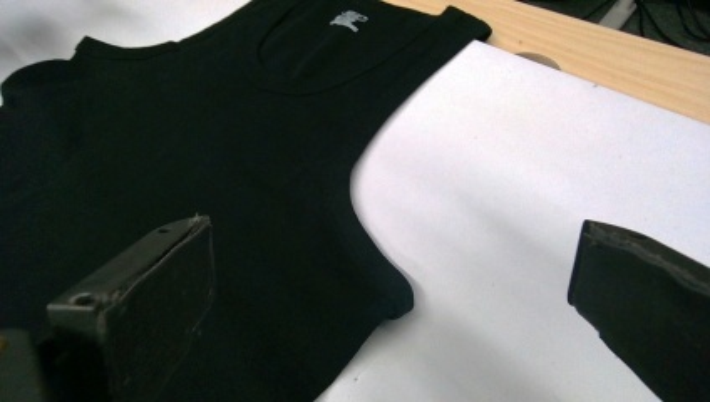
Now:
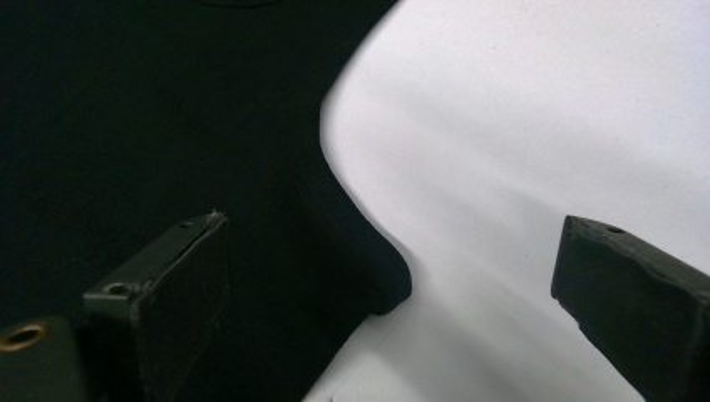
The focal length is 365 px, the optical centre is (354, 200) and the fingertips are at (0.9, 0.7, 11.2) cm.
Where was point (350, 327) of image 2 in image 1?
[368, 329]
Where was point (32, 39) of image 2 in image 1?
[130, 108]
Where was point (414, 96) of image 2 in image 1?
[418, 169]
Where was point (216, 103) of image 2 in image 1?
[273, 165]
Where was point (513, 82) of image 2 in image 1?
[488, 164]
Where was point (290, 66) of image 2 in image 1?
[328, 142]
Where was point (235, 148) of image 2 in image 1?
[287, 200]
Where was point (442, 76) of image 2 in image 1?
[438, 156]
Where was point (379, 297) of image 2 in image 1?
[390, 305]
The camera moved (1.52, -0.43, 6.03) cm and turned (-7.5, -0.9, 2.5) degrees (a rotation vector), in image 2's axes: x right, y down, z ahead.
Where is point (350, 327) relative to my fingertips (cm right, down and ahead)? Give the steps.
Same point in image 1: (368, 329)
Lens distortion: small
With the camera's turn undone = (368, 329) rotated by (7.5, 0.9, -2.5) degrees = (378, 277)
Shift in y = 277 - 327 = -50 px
Pixels from centre = 277 - 200 = 77 px
Depth = (focal length · move down - pixels from centre · move ahead) / shift = (365 · (-0.43) - 77 · 6.03) / (-50) = (-156.95 - 464.31) / (-50) = -621.26 / (-50) = 12.4 cm
Right of the camera = (x - centre x) · depth / focal length = (350 - 354) · 12.4 / 365 = -0.1 cm
Down from the camera = (y - centre y) · depth / focal length = (327 - 200) · 12.4 / 365 = 4.3 cm
Offset = (right, down, depth) - fingertips = (-0.1, 4.3, 12.4) - (0.9, 0.7, 11.2) = (-1.0, 3.6, 1.2) cm
Would the fingertips close on that exact spot? no
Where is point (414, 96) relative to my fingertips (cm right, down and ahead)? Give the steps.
Same point in image 1: (418, 169)
Lens distortion: small
With the camera's turn undone = (418, 169) rotated by (7.5, 0.9, -2.5) degrees = (423, 117)
Shift in y = 117 - 96 = 21 px
Pixels from centre = 117 - 200 = -83 px
Depth = (focal length · move down - pixels from centre · move ahead) / shift = (365 · (-0.43) - (-83) · 6.03) / 21 = (-156.95 - (-500.49)) / 21 = 343.54 / 21 = 16.4 cm
Right of the camera = (x - centre x) · depth / focal length = (414 - 354) · 16.4 / 365 = 2.7 cm
Down from the camera = (y - centre y) · depth / focal length = (96 - 200) · 16.4 / 365 = -4.7 cm
Offset = (right, down, depth) - fingertips = (2.7, -4.7, 16.4) - (0.9, 0.7, 11.2) = (1.8, -5.4, 5.2) cm
Would the fingertips close on that exact spot? no
